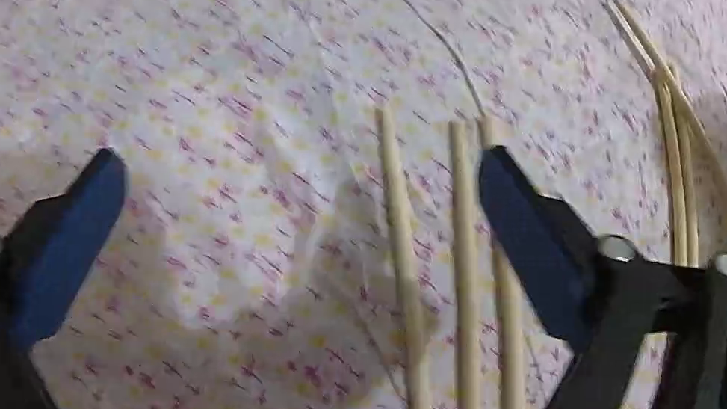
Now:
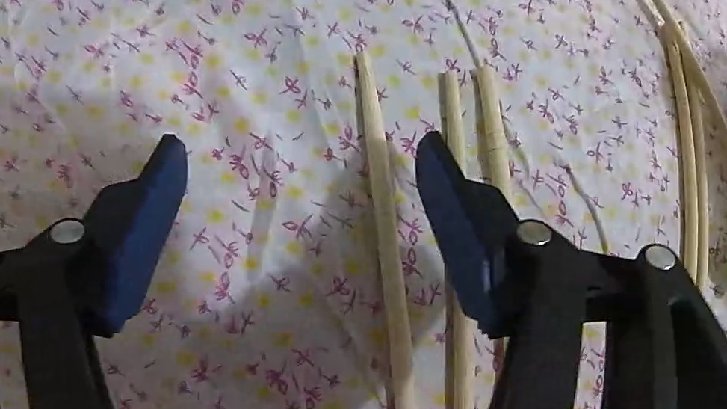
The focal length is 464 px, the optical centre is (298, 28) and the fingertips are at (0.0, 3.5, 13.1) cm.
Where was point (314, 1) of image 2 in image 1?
[343, 63]
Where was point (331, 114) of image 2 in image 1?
[358, 157]
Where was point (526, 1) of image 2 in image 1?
[526, 57]
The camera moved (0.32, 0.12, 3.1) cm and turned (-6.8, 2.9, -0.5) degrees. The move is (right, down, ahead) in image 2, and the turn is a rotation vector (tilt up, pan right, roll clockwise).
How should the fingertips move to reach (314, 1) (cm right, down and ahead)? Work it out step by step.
Match in image 1: (343, 63)
Lens distortion: small
Corrected for the turn = (343, 63) rotated by (6.8, -2.9, 0.5) degrees = (319, 8)
Parallax in y = 8 - 1 = 7 px, too small to triangulate
Estimated depth ≈ 16.6 cm
Right of the camera = (x - centre x) · depth / focal length = (314 - 298) · 16.6 / 464 = 0.6 cm
Down from the camera = (y - centre y) · depth / focal length = (1 - 28) · 16.6 / 464 = -1.0 cm
From the fingertips = (right, down, depth) - fingertips = (0.6, -1.0, 16.6) - (0.0, 3.5, 13.1) = (0.6, -4.5, 3.5) cm
Would the fingertips close on that exact spot? no
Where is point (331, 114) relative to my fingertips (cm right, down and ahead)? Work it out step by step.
Match in image 1: (358, 157)
Lens distortion: too large to triangulate
Estimated depth ≈ 14.2 cm
Right of the camera = (x - centre x) · depth / focal length = (331 - 298) · 14.2 / 464 = 1.0 cm
Down from the camera = (y - centre y) · depth / focal length = (114 - 28) · 14.2 / 464 = 2.6 cm
From the fingertips = (right, down, depth) - fingertips = (1.0, 2.6, 14.2) - (0.0, 3.5, 13.1) = (1.0, -0.9, 1.1) cm
Would the fingertips close on that exact spot? maybe
